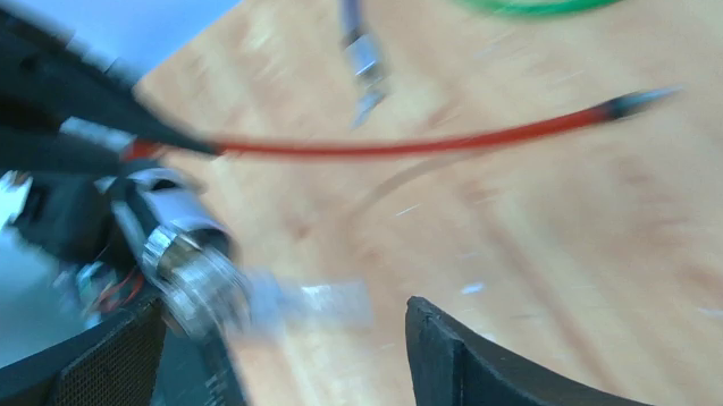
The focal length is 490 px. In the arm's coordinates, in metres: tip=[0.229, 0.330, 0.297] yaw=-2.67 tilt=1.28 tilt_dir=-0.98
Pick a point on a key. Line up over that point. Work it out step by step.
Key: pixel (310, 304)
Where the gripper would land: (432, 392)
Gap right in the picture ≈ -0.105 m
Gap up in the picture ≈ 0.084 m
Picture right, in the arm's axes = (cos(yaw), sin(yaw)) = (cos(-2.67), sin(-2.67)) = (-0.891, -0.454)
Picture up, in the arm's axes = (-sin(yaw), cos(yaw)) = (0.454, -0.891)
Move = gap right × picture right + gap up × picture up = -0.105 × (-0.891, -0.454) + 0.084 × (0.454, -0.891) = (0.132, -0.027) m
New position = tip + move = (0.229, 0.330) + (0.132, -0.027) = (0.361, 0.303) m
Distance to move = √(0.132² + (-0.027)²) = 0.135 m
Lined up already (within 0.02 m)? 0.135 ≥ 0.02, so no
